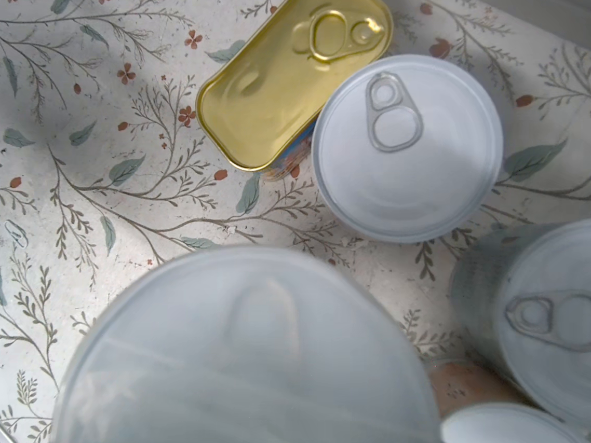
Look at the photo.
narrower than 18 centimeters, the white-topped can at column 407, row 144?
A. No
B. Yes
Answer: B. Yes
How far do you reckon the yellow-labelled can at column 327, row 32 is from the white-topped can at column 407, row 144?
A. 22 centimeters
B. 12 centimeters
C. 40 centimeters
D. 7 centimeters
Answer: D. 7 centimeters
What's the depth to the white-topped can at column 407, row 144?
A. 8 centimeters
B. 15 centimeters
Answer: B. 15 centimeters
